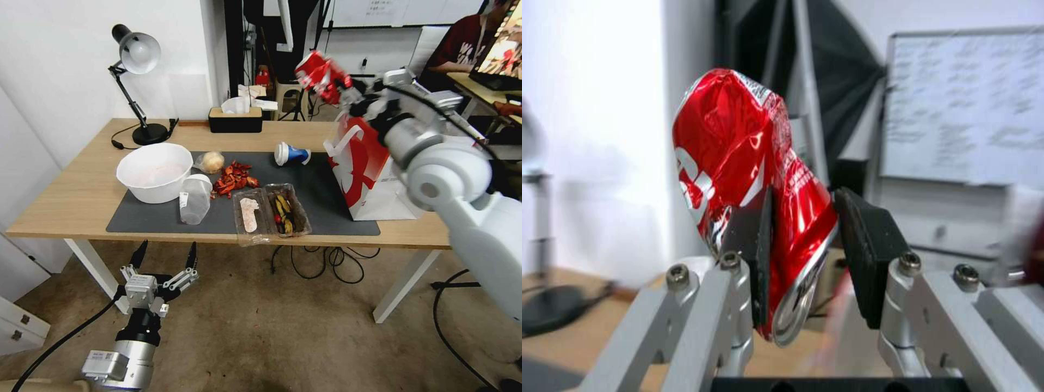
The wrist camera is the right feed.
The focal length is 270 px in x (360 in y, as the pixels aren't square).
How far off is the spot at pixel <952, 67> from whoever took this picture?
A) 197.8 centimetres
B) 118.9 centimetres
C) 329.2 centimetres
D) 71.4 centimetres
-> A) 197.8 centimetres
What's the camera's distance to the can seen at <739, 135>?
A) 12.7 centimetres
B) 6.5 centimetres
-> A) 12.7 centimetres
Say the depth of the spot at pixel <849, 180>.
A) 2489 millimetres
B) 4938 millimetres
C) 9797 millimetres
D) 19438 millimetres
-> A) 2489 millimetres
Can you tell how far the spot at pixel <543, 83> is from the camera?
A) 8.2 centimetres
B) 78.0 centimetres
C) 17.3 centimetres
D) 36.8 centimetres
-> B) 78.0 centimetres
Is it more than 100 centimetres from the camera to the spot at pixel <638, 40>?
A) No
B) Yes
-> A) No
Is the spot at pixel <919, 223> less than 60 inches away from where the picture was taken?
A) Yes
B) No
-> B) No
